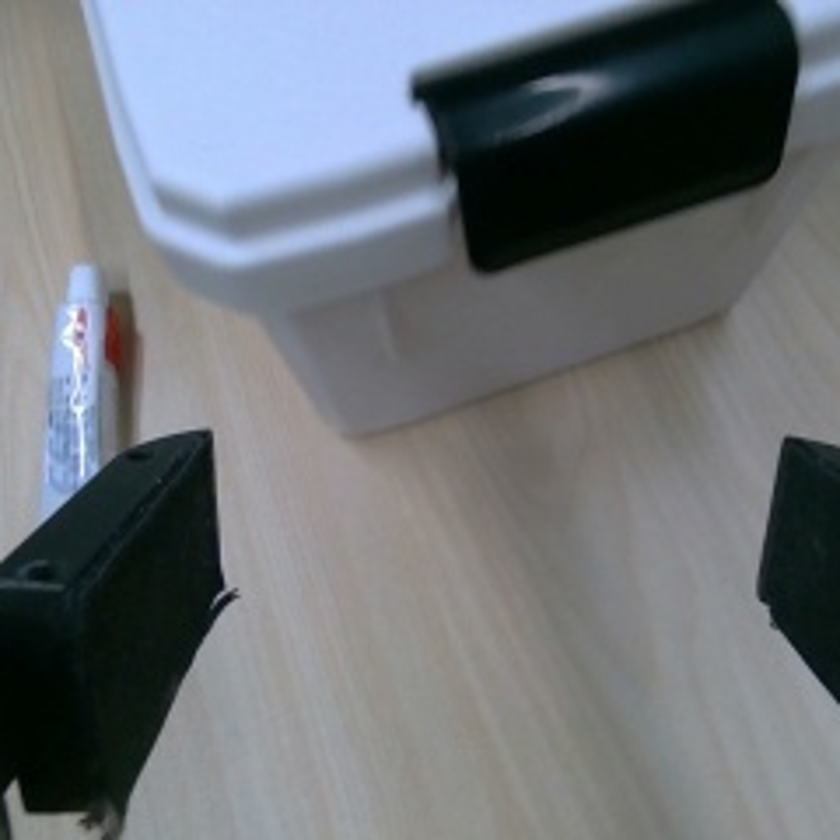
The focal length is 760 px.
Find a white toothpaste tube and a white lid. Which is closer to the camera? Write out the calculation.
White toothpaste tube: pixel (85, 344), depth ≈ 26.9 cm
White lid: pixel (288, 183), depth ≈ 13.2 cm
Depths: 13.2 < 26.9
Closer: white lid
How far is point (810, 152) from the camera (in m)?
0.177
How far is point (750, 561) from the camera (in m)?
0.245
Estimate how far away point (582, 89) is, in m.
0.134
